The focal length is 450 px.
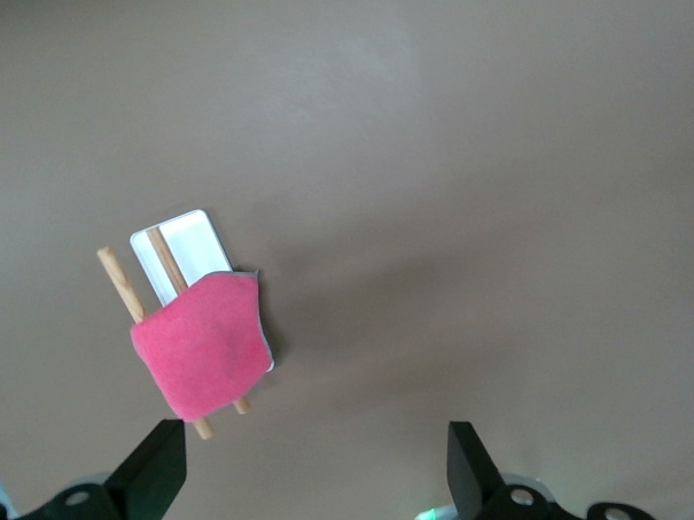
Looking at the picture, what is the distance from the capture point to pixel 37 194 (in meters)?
0.554

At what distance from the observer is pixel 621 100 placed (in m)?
0.529

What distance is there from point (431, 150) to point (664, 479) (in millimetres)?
627

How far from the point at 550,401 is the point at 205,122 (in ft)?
1.983

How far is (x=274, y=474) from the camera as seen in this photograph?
2.211 feet

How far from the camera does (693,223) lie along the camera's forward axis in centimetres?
57.1

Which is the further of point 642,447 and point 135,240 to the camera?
point 642,447

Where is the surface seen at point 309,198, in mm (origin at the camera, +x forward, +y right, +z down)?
(559, -47, -78)

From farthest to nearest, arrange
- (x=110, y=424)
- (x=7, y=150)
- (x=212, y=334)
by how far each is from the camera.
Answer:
(x=110, y=424)
(x=7, y=150)
(x=212, y=334)

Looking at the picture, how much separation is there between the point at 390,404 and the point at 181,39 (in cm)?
54.3

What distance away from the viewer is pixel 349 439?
657mm

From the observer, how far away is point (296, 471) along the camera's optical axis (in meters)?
0.672

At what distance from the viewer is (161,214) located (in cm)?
56.3

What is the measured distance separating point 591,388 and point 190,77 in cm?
67.9

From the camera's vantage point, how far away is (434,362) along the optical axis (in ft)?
2.045

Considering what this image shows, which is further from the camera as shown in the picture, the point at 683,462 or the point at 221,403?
the point at 683,462

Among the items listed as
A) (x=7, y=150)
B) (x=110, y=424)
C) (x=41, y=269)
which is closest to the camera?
(x=7, y=150)

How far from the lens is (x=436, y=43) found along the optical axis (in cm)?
51.1

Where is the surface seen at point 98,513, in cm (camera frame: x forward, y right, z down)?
(9.8, -5.5, 5.6)

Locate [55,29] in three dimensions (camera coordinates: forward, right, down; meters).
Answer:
(0.504, -0.332, -0.263)

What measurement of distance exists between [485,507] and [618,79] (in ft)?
1.896

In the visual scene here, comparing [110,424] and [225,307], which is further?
[110,424]

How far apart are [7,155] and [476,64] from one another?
0.577m
